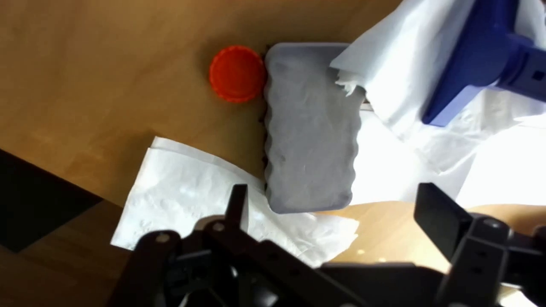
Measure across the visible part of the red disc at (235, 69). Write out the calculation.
True size ≈ 3.2 cm
Edge pixels: (229, 46), (245, 102)
Size in the image = sqrt((245 - 229)^2 + (102 - 46)^2) = 58 px
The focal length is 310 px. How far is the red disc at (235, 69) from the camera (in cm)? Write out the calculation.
Distance from the camera = focal length * true size / size in the image = 310 * 3.2 / 58 = 17.1 cm
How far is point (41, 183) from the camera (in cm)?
99.4
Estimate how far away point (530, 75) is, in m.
0.151
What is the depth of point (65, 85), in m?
0.169
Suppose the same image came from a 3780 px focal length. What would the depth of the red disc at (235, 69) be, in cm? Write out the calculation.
Distance from the camera = focal length * true size / size in the image = 3780 * 3.2 / 58 = 208.6 cm
